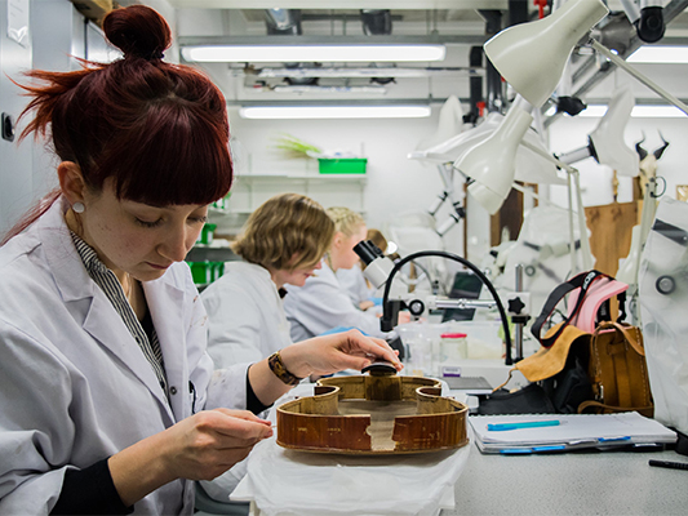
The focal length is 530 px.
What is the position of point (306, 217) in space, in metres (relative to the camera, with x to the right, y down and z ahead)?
(-0.15, -0.17, 2.19)

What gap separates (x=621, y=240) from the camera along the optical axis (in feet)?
13.1

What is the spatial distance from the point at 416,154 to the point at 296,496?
7.03 feet

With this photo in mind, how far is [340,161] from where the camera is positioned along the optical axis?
6.65m

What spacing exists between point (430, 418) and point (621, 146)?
175 cm

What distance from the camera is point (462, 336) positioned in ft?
7.04

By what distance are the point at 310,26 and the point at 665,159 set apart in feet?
15.1

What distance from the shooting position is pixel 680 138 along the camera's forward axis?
22.0 ft

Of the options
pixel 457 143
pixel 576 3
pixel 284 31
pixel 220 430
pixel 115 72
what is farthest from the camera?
pixel 284 31

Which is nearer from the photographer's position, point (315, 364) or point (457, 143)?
point (315, 364)

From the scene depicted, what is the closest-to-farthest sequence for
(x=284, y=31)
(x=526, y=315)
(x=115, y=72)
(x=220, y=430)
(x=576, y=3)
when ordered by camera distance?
1. (x=220, y=430)
2. (x=115, y=72)
3. (x=576, y=3)
4. (x=526, y=315)
5. (x=284, y=31)

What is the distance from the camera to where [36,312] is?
33.1 inches

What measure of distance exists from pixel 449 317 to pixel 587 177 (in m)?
4.23

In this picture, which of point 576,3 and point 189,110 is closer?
point 189,110

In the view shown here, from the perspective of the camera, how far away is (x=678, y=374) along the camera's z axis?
1180 mm

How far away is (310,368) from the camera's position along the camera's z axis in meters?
1.24

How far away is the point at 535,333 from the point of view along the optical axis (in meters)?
1.55

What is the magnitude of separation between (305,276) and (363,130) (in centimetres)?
514

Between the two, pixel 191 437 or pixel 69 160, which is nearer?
pixel 191 437

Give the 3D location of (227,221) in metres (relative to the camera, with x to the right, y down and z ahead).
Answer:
(-1.53, -0.48, 6.98)

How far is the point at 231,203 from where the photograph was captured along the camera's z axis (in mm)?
6984

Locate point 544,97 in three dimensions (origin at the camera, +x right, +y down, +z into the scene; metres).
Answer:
(0.41, -0.33, 1.11)

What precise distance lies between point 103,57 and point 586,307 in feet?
8.08
